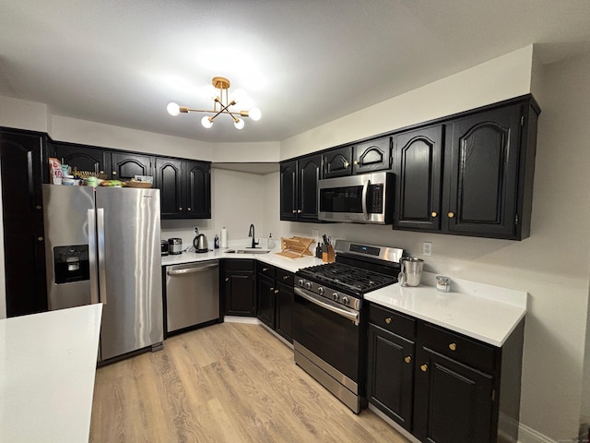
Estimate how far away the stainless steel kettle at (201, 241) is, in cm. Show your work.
Edges: (200, 233), (200, 252)
True size ≈ 27.4 cm
Size in pixels = 252 − 233 = 19 px
Focal length ≈ 250 px
Distance = focal length × true size / size in pixels = 250 × 27.4 / 19 = 360.5 cm
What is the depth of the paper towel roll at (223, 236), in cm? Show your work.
Edges: (223, 227), (223, 248)
True size ≈ 33.5 cm
Size in pixels = 248 − 227 = 21 px
Distance = focal length × true size / size in pixels = 250 × 33.5 / 21 = 398.8 cm
